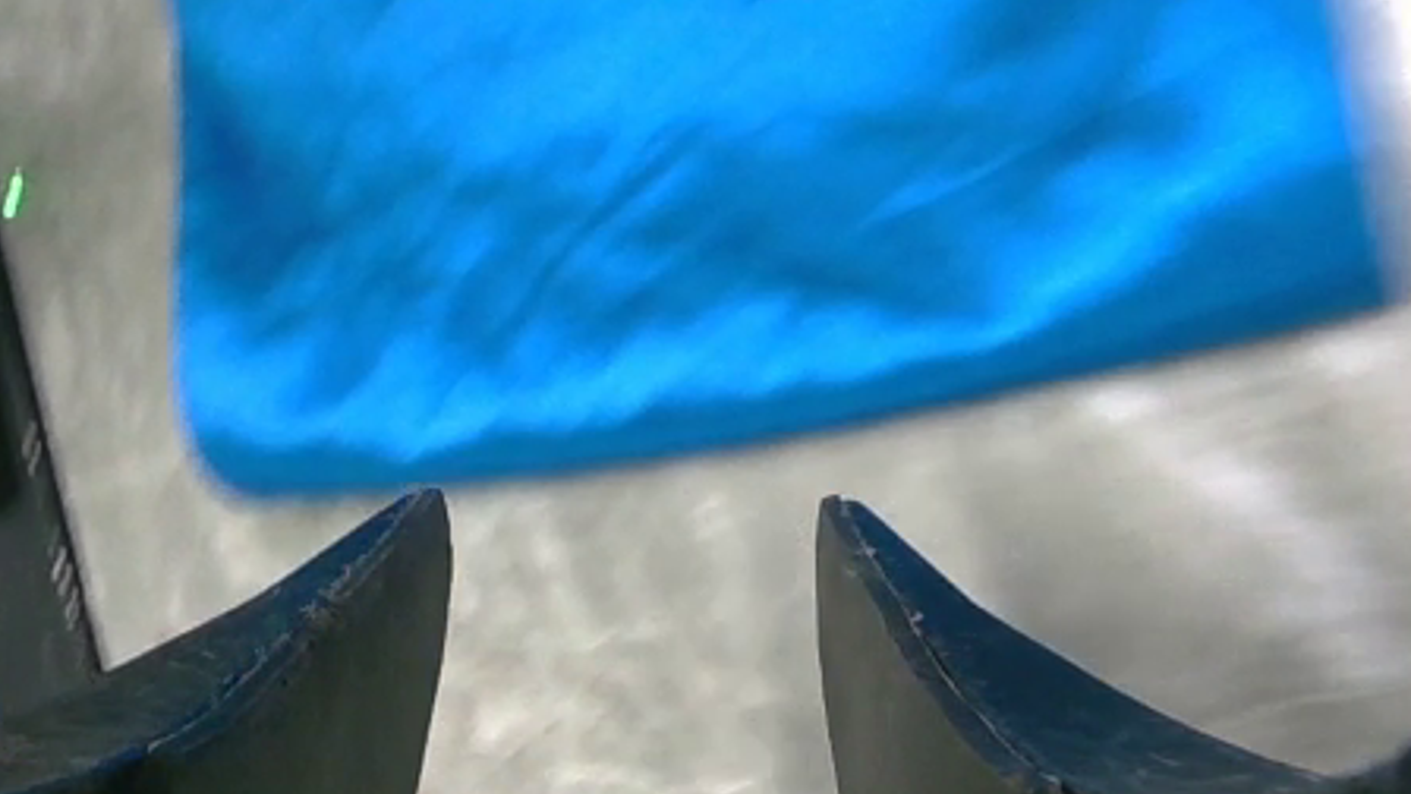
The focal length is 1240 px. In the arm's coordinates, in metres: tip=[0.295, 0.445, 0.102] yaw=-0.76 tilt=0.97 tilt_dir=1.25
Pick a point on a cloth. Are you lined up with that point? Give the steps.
Cloth: at (725, 33)
Spot straight below the gripper: (894, 464)
Gap right in the image: about -0.033 m
Gap up in the image: about 0.079 m
Image right, in the arm's axes = (cos(yaw), sin(yaw)) = (cos(-0.76), sin(-0.76)) = (0.725, -0.689)
Image up, in the arm's axes = (-sin(yaw), cos(yaw)) = (0.689, 0.725)
Move = gap right * image right + gap up * image up = -0.033 * (0.725, -0.689) + 0.079 * (0.689, 0.725) = (0.031, 0.080) m
New position = tip + move = (0.295, 0.445) + (0.031, 0.080) = (0.326, 0.525) m
Length of the move = sqrt(0.031^2 + 0.080^2) = 0.086 m
Lined up (within 0.02 m)? 0.086 >= 0.02, so no
